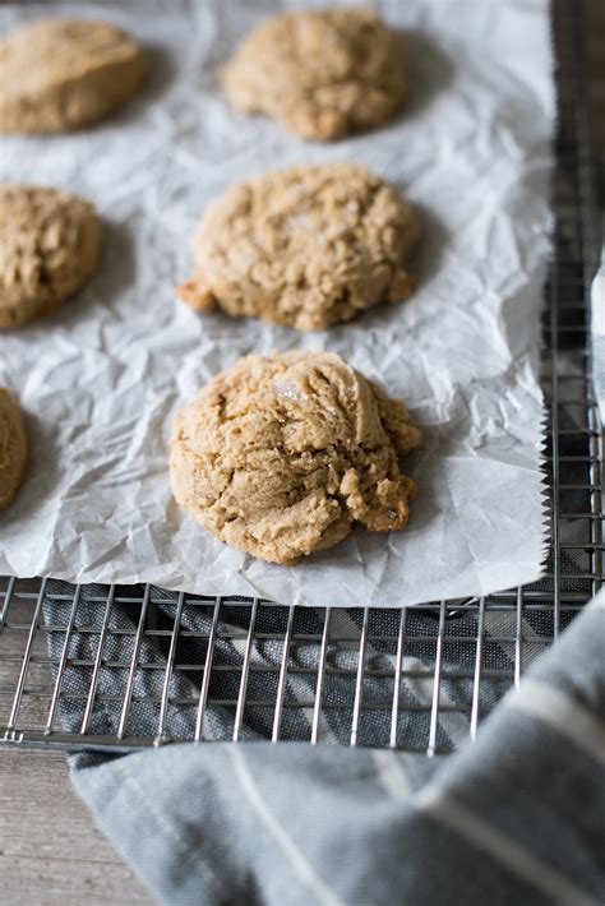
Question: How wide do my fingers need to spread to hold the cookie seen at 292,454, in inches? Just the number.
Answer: 2.9

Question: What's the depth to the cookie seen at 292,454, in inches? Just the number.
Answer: 15.9

